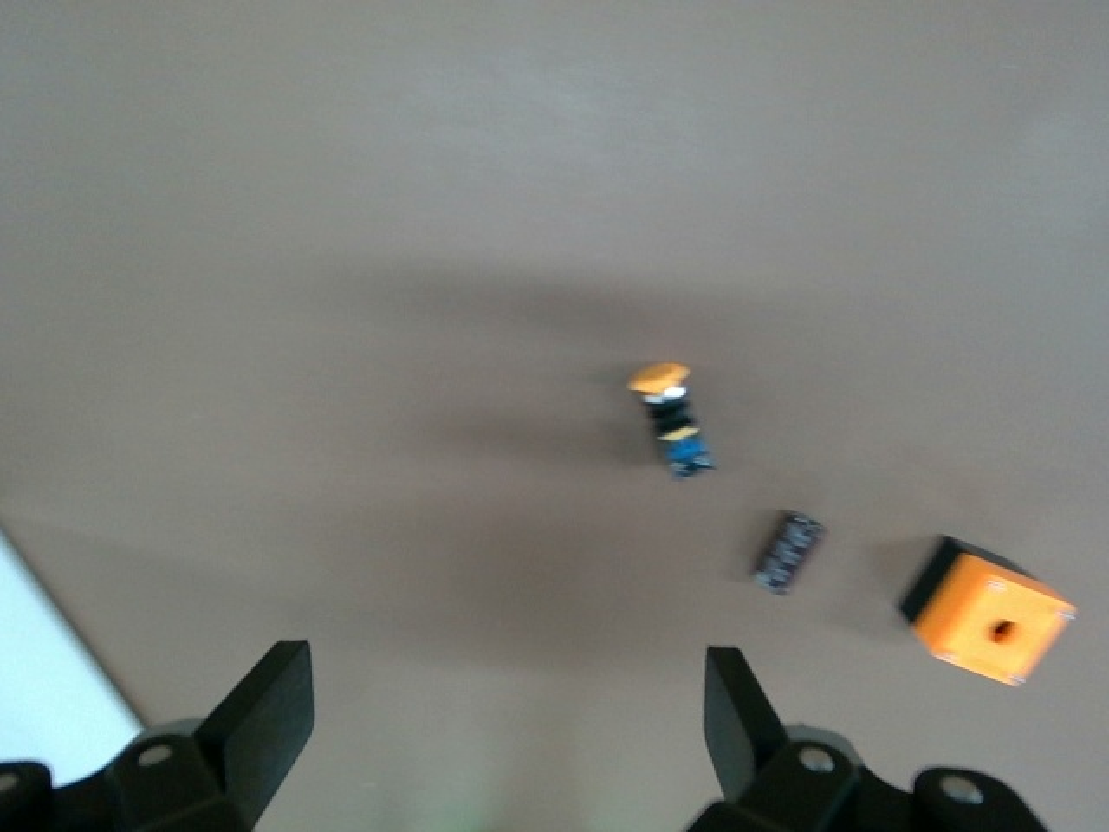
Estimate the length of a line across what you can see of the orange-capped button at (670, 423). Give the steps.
True size ≈ 8.5 cm
Opposite edges: (654, 364), (685, 478)
Apparent size = √((685 − 654)² + (478 − 364)²) = 118 px
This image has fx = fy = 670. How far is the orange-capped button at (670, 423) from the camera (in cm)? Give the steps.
Distance from the camera = focal length × true size / apparent size = 670 × 8.5 / 118 = 48.3 cm
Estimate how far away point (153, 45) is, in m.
0.427
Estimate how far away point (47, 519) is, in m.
0.529
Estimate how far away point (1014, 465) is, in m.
0.517
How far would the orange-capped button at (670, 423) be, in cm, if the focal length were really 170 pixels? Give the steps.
Distance from the camera = focal length × true size / apparent size = 170 × 8.5 / 118 = 12.2 cm
